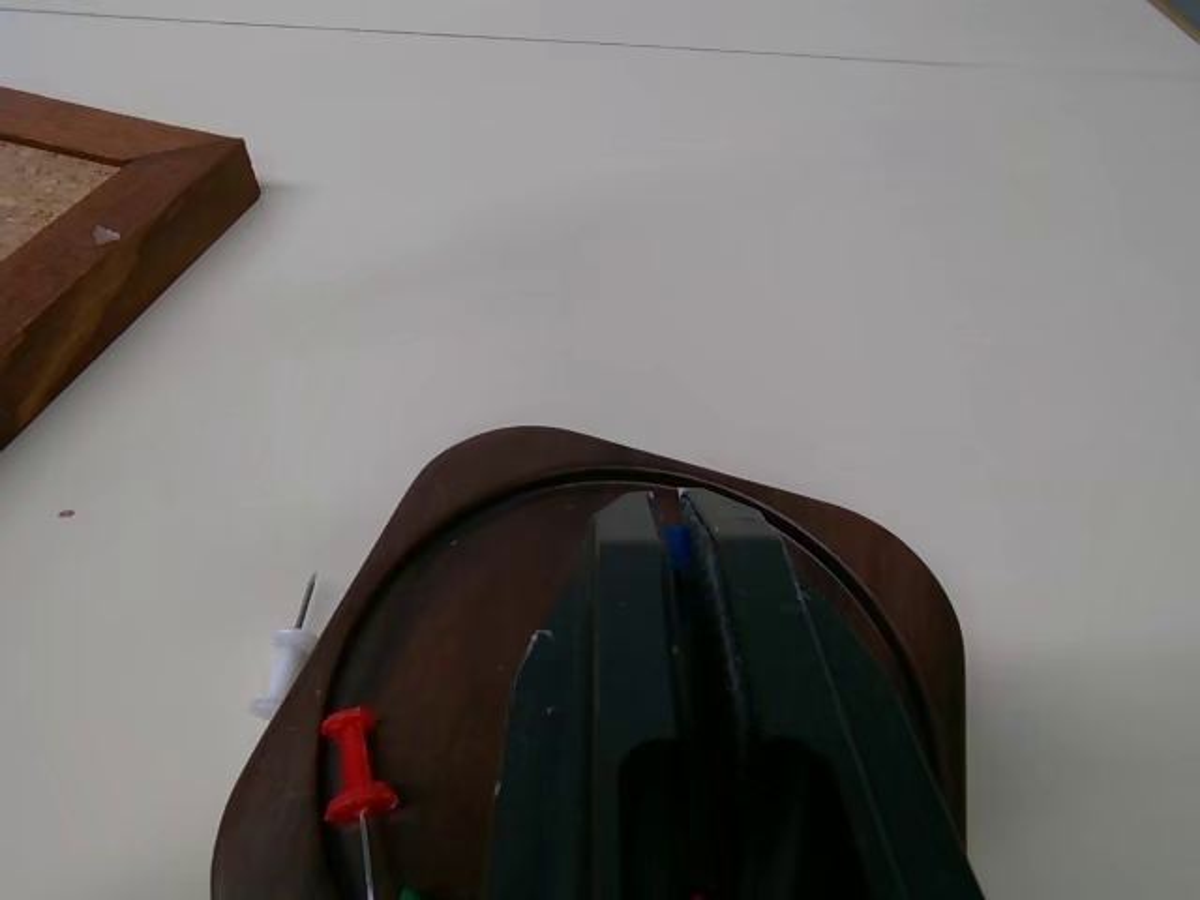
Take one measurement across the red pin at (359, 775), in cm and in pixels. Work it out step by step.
Physical size ≈ 1.6 cm
Edge pixels: (357, 707), (362, 823)
Size in pixels = √((362 - 357)² + (823 - 707)²) = 116 px
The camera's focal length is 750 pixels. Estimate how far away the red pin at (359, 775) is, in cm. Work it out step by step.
Distance = focal length · physical size / size in pixels = 750 · 1.6 / 116 = 10.3 cm
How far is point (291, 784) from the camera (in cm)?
10.7
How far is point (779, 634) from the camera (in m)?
0.065
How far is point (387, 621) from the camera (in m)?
0.124
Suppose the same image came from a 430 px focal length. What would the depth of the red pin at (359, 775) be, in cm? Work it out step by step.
Distance = focal length · physical size / size in pixels = 430 · 1.6 / 116 = 5.9 cm
